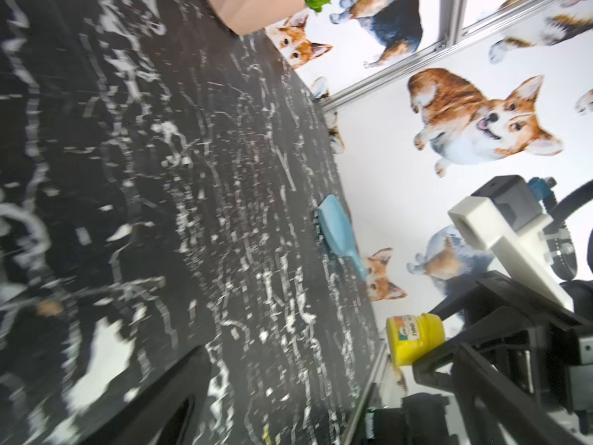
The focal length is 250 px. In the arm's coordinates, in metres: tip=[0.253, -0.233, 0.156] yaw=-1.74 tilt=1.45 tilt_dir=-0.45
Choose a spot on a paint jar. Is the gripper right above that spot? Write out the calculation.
Paint jar: pixel (415, 334)
Going straight down, the gripper lands at: (95, 397)
Offset right in the picture ≈ 0.100 m
Offset up in the picture ≈ 0.042 m
Picture right, in the arm's axes = (cos(yaw), sin(yaw)) = (cos(-1.74), sin(-1.74)) = (-0.168, -0.986)
Picture up, in the arm's axes = (-sin(yaw), cos(yaw)) = (0.986, -0.168)
Move = offset right * picture right + offset up * picture up = 0.100 * (-0.168, -0.986) + 0.042 * (0.986, -0.168) = (0.025, -0.106) m
New position = tip + move = (0.253, -0.233) + (0.025, -0.106) = (0.278, -0.339) m
Length of the move = sqrt(0.025^2 + (-0.106)^2) = 0.109 m
Lined up (within 0.02 m)? 0.109 >= 0.02, so no
